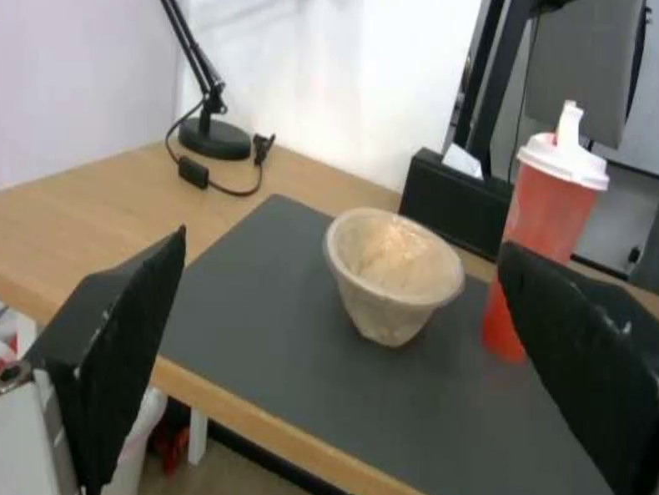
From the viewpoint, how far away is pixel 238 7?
94.7cm

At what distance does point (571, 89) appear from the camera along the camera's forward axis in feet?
6.377

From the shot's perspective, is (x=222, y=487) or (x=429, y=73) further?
(x=222, y=487)

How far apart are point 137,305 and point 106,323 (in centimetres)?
1.4

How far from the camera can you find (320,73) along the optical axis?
93.0 cm

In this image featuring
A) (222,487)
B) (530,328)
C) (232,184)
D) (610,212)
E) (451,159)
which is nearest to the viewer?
(530,328)

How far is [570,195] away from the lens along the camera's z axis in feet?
1.360

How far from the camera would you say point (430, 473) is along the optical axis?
31.8 cm

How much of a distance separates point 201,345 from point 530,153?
360mm

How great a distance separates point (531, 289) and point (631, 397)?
0.034m

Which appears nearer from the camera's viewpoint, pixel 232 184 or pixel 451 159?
pixel 232 184

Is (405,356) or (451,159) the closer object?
(405,356)

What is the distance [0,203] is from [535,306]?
21.79 inches

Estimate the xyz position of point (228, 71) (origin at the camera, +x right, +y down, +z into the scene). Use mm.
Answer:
(-249, -323, 989)

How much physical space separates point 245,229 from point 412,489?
0.350 m

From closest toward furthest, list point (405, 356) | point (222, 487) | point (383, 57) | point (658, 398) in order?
point (658, 398)
point (405, 356)
point (383, 57)
point (222, 487)

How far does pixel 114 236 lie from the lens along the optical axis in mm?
462

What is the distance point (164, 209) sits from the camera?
0.553 m

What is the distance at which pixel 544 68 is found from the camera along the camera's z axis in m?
2.043

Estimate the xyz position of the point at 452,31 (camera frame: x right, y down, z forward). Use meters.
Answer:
(0.250, -0.330, 0.844)

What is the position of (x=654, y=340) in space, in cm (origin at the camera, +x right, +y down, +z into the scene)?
(6.6, 1.4, 8.5)

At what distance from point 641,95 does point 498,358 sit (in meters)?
2.771

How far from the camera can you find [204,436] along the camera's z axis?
4.316 feet
